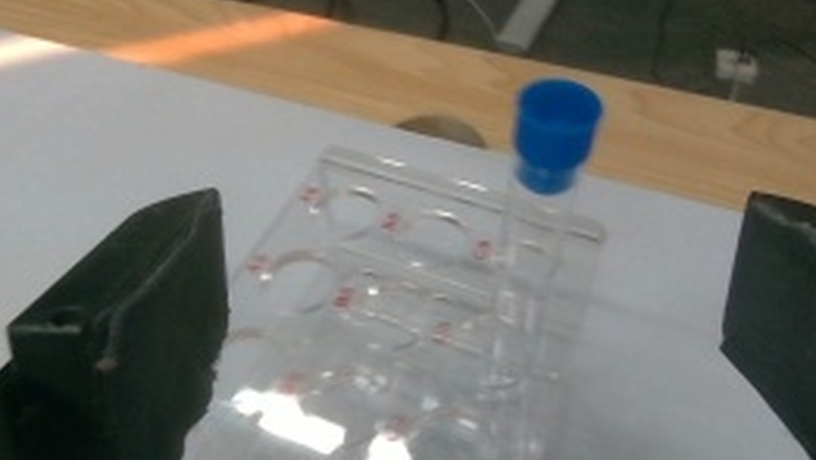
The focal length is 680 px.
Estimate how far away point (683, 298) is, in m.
0.237
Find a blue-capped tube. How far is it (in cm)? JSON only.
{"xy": [554, 139], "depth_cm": 12.6}
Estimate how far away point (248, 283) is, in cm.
16.4
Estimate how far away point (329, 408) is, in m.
0.137
